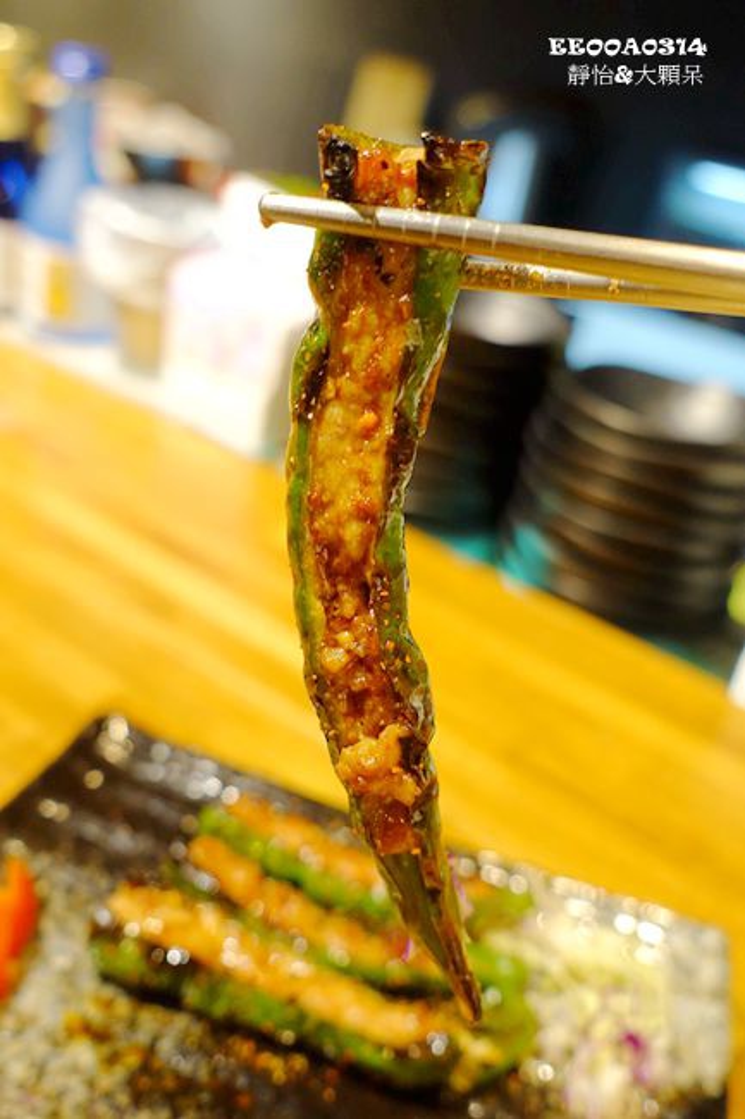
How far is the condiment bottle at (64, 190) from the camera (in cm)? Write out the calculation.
Edge pixels: (64, 42), (62, 337)
Physical size ~ 25.7 cm
Size in pixels = sqrt((64 - 62)**2 + (337 - 42)**2) = 295 px
Focal length ~ 990 px
Depth = focal length * physical size / size in pixels = 990 * 25.7 / 295 = 86.2 cm
